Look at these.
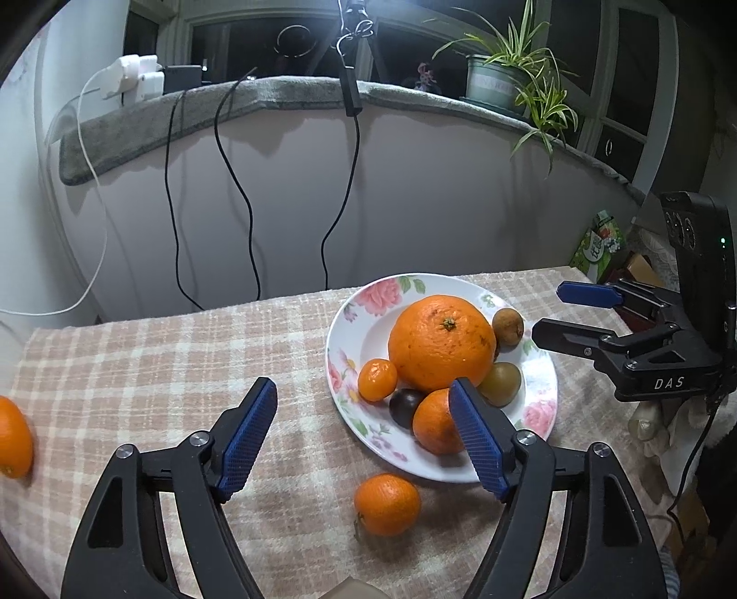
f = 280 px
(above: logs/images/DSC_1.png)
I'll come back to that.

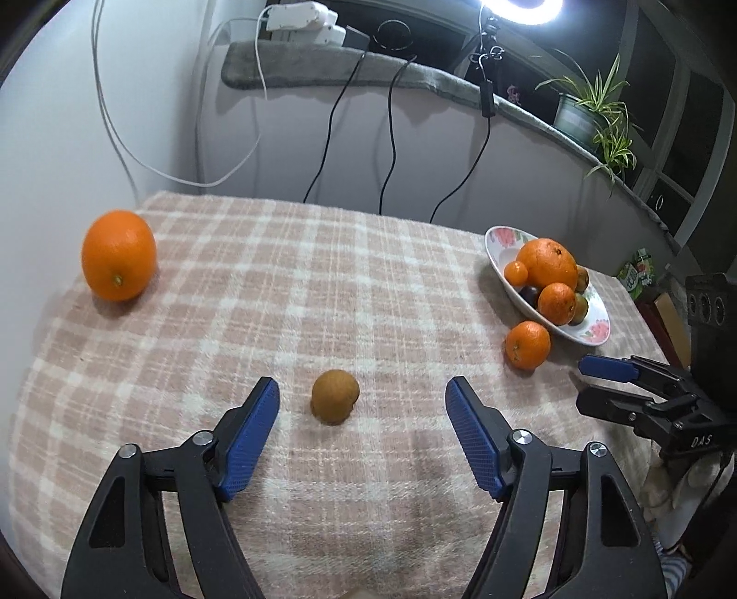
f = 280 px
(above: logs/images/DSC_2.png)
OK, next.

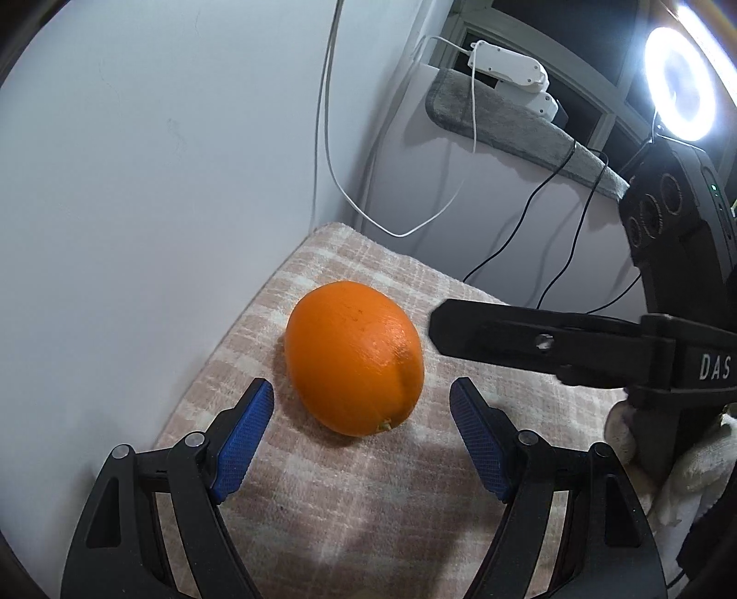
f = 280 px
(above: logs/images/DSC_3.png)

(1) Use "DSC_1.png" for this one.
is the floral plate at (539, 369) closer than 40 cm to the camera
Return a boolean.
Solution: True
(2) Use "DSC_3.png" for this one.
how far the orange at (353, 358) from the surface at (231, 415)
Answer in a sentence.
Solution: Measured point to point, the orange at (353, 358) and the surface at (231, 415) are 4.9 cm apart.
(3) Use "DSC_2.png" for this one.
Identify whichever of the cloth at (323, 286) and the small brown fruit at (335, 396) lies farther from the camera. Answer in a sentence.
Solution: When the cloth at (323, 286) and the small brown fruit at (335, 396) are compared by camera distance, the farther is the cloth.
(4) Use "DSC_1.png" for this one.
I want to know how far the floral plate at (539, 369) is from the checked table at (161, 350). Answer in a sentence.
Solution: Between the floral plate at (539, 369) and the checked table at (161, 350), the distance is 30.7 cm.
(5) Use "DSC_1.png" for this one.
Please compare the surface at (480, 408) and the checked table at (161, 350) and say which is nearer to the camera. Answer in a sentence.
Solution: Of the surface at (480, 408) and the checked table at (161, 350), the shallower in depth is the surface at (480, 408).
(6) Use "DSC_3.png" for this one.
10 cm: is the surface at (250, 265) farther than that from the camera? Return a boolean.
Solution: True
